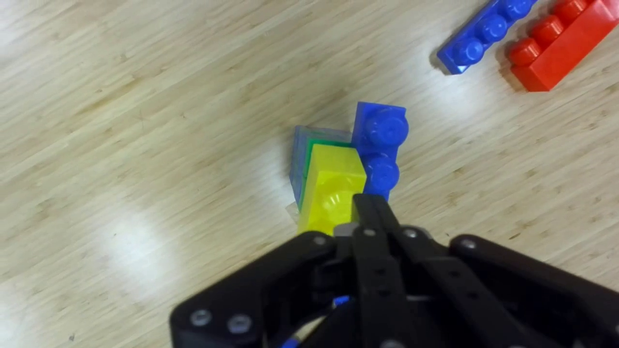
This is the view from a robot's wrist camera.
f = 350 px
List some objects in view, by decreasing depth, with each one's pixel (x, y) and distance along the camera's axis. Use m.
- red toy brick: [560, 40], 0.372 m
- blue toy brick: [467, 48], 0.359 m
- blue toy brick: [379, 131], 0.239 m

